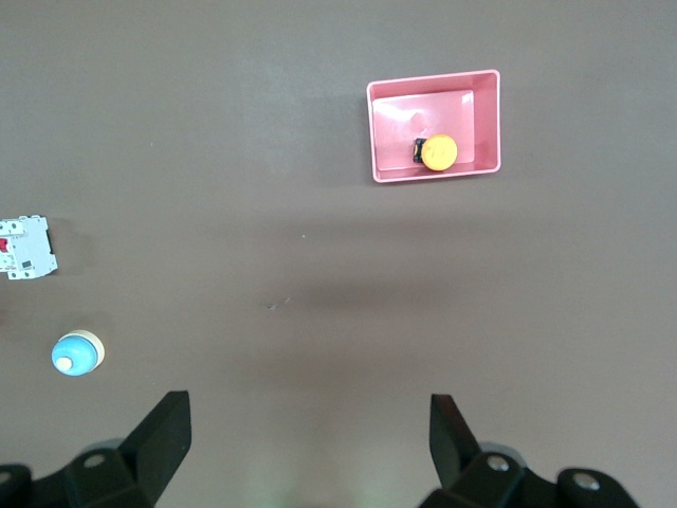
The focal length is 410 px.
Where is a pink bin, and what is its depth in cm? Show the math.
Position in the image: (455, 105)
Endpoints: (370, 131), (498, 121)
Size in the image = √((498 − 370)² + (131 − 121)²) = 128 px
Physical size ≈ 15.2 cm
Distance from the camera = focal length × physical size / size in the image = 410 × 15.2 / 128 = 48.7 cm
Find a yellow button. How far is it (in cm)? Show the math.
Position in the image: (440, 150)
Endpoints: (439, 134), (439, 170)
Size in the image = 170 − 134 = 36 px
Physical size ≈ 3.8 cm
Distance from the camera = focal length × physical size / size in the image = 410 × 3.8 / 36 = 43.3 cm
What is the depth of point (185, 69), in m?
0.506
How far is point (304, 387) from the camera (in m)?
0.609
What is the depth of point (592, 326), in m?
0.578
